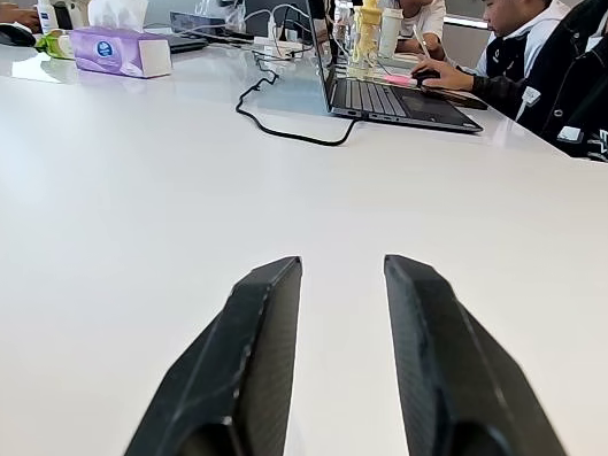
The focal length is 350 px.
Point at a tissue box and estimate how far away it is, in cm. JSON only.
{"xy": [128, 53], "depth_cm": 57.6}
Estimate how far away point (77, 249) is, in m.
0.21
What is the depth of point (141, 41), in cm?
56.9
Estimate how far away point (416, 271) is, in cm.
8.2
